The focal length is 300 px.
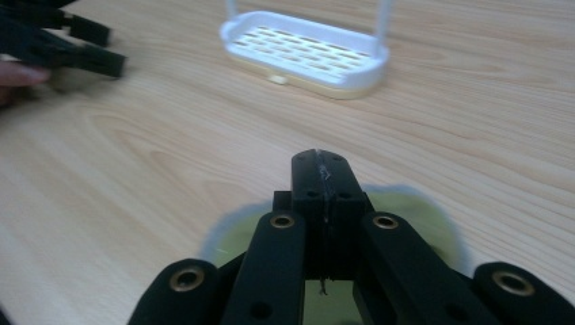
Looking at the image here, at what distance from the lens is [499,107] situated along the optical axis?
0.230 metres

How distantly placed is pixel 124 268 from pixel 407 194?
0.181 m

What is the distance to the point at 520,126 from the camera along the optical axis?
216 mm

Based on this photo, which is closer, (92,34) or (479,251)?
(479,251)

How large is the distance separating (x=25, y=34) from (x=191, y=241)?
0.229 meters

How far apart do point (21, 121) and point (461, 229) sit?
0.377m

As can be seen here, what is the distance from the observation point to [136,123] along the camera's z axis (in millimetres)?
258

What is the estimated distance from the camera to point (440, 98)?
24.3cm

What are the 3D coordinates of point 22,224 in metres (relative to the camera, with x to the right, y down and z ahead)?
(-0.184, 0.043, 0.204)

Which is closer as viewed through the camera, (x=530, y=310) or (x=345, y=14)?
(x=530, y=310)

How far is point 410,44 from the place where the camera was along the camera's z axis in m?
0.295

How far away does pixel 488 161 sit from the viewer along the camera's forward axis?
20.0cm

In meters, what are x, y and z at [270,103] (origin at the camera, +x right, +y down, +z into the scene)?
(-0.014, -0.051, 0.258)

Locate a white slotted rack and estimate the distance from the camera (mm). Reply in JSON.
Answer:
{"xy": [305, 52], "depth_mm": 286}

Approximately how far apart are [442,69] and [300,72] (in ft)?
0.427

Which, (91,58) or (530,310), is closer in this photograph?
(530,310)

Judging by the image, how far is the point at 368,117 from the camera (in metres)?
0.236

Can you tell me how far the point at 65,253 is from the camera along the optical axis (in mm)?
186
